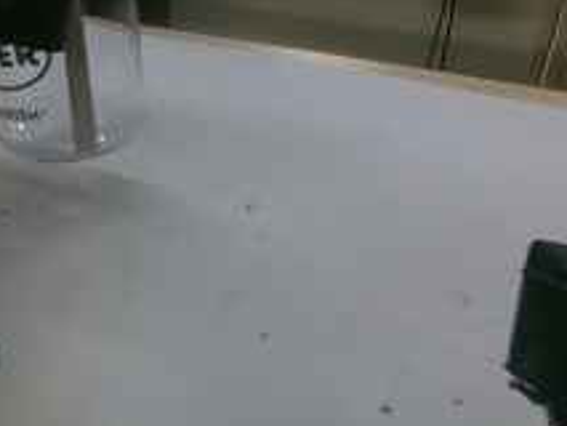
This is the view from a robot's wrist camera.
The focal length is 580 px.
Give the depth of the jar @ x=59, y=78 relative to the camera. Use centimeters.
Roughly 21.7 cm.
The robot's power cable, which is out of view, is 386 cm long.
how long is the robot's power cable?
The power cable is 386 cm long.
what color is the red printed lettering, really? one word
Black
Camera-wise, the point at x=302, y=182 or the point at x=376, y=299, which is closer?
The point at x=376, y=299.
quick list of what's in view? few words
clear container, brown stick, white work surface, black gripper fingers
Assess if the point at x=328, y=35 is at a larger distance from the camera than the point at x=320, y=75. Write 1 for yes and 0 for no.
1
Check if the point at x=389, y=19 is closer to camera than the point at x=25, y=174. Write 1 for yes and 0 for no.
0
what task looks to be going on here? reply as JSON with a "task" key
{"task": "handling a clear container with a stick in it"}
